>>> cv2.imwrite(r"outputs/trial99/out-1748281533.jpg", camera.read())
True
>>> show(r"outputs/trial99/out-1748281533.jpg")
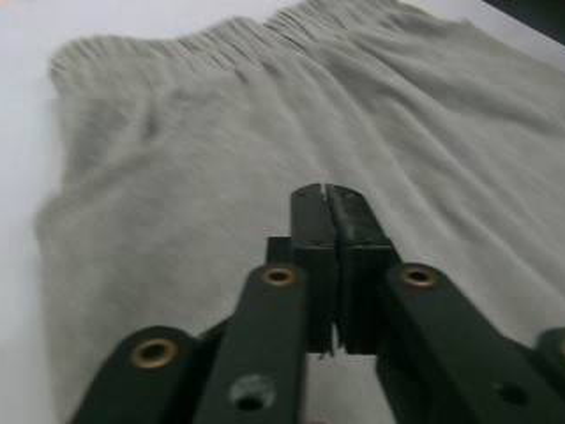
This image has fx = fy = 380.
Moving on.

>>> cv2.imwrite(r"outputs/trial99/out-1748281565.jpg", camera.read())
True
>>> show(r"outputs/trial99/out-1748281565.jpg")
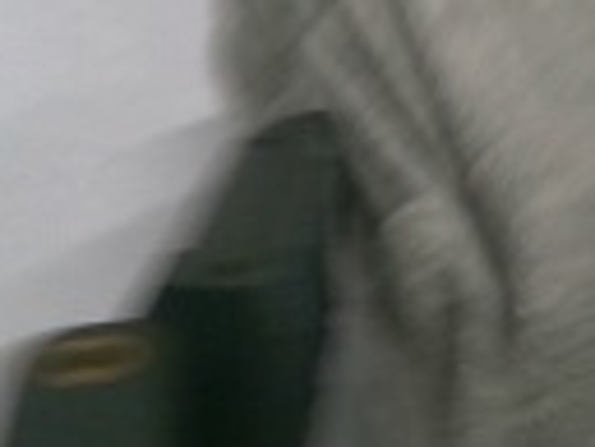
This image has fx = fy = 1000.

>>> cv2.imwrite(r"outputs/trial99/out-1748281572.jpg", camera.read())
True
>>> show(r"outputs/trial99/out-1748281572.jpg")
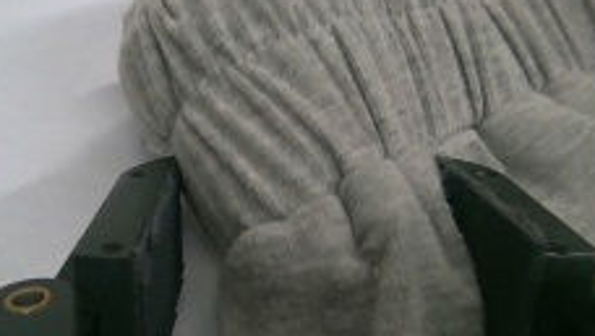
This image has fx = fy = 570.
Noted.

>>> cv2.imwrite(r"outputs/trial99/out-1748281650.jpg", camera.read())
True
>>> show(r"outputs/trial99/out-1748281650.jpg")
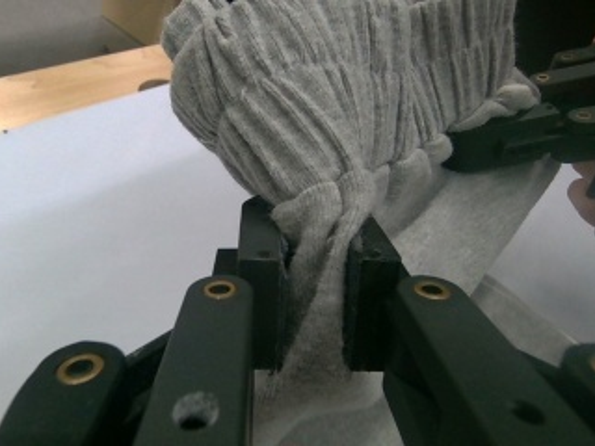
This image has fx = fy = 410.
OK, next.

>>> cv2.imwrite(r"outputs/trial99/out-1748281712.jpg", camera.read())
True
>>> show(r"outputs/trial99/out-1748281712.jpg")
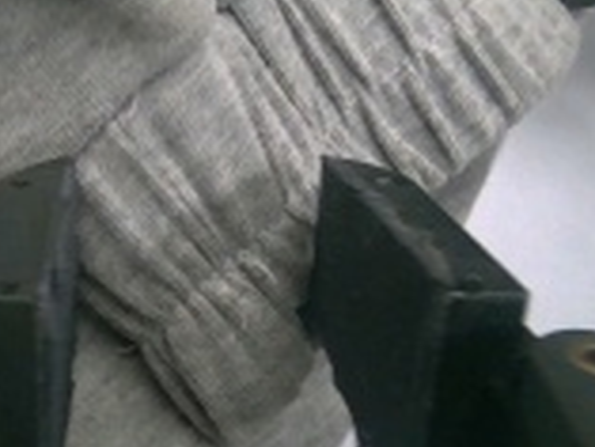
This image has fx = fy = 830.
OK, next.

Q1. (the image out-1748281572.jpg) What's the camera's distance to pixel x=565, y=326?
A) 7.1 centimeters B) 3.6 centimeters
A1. A

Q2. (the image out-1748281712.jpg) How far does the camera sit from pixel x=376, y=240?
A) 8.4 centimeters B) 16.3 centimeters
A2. A

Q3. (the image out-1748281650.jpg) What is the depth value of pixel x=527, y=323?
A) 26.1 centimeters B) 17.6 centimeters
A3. A

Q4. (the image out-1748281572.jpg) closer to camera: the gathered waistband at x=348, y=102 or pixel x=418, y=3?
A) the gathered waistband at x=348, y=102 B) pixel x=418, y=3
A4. A

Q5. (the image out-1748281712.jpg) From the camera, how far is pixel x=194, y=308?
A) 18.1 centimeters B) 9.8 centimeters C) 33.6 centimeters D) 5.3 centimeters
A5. B

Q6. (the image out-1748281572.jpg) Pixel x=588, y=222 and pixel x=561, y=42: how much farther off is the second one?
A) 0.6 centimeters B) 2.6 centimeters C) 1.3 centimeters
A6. B

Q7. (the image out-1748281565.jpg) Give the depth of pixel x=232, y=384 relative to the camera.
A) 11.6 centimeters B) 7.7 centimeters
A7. B

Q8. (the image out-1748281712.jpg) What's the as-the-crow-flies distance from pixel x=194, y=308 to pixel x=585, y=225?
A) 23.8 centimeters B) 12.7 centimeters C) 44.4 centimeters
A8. B

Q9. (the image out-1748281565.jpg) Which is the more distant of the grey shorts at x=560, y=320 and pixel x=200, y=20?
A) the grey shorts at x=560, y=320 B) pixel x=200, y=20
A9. B

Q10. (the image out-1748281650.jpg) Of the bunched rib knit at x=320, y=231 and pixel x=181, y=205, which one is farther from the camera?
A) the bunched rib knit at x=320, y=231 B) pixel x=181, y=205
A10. B

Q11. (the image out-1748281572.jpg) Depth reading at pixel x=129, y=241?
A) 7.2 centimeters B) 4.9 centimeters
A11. A

